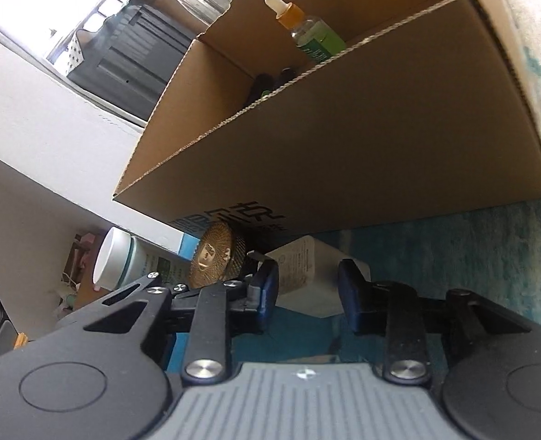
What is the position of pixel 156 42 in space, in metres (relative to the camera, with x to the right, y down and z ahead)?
(-0.433, -0.631, 1.103)

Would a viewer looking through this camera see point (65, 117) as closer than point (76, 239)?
Yes

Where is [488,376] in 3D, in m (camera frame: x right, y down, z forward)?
(0.039, 0.030, 0.050)

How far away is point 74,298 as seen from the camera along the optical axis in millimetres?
1046

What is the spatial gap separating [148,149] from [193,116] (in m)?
0.065

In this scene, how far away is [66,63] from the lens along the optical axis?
939 millimetres

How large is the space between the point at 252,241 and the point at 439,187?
6.79 inches

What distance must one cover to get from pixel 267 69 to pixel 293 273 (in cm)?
30.4

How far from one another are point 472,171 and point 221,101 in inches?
12.25

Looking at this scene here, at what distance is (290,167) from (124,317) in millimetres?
96

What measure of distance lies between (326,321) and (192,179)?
11.4cm

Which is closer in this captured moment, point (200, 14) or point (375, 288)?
point (375, 288)

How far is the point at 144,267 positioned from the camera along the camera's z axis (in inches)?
10.21

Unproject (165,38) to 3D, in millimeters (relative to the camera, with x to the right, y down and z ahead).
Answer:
(-407, -660, 1126)

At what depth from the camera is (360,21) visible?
0.275 m

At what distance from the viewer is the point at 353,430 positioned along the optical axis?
0.045 m

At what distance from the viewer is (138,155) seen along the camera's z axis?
0.309 meters

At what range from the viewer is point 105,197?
90.7 cm

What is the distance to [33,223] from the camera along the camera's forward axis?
1210 mm

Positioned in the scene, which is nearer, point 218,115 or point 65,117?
point 218,115

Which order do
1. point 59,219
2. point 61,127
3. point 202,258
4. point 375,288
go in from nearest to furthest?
1. point 375,288
2. point 202,258
3. point 61,127
4. point 59,219

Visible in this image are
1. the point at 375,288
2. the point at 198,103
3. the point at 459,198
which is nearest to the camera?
the point at 375,288

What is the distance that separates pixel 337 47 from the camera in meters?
0.264
